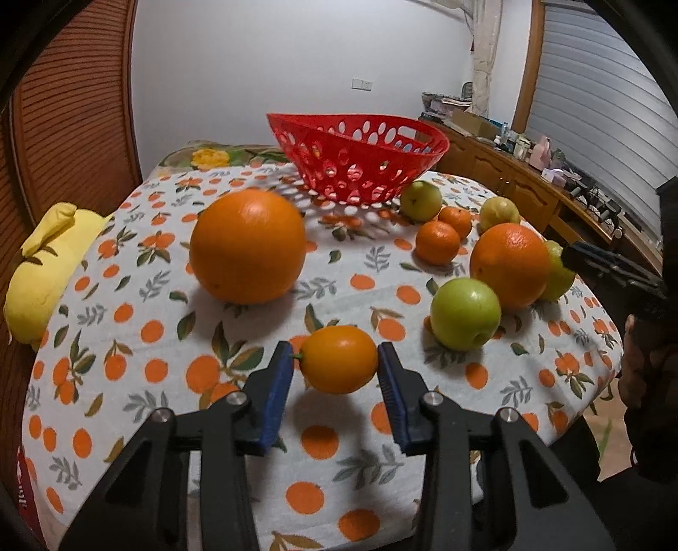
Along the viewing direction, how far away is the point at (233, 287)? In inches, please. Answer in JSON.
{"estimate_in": 6}
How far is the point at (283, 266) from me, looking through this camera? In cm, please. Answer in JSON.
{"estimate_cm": 16}
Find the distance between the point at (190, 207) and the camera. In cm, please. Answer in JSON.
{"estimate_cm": 28}
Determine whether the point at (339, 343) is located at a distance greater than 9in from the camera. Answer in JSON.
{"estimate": false}
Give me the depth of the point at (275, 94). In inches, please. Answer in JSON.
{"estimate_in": 64}
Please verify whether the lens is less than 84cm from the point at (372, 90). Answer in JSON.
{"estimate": false}
